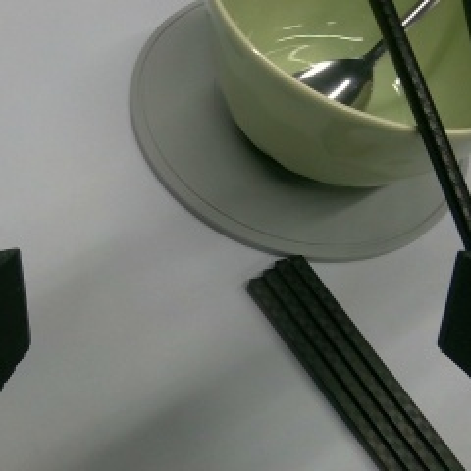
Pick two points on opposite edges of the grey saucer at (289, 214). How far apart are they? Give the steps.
True span ~ 13.8 cm
Edge pixels: (138, 65), (388, 250)
Span in pixels = sqrt((388 - 138)**2 + (250 - 65)**2) = 311 px
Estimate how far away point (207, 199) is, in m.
0.17
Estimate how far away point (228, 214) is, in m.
0.17
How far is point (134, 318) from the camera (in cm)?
15.3
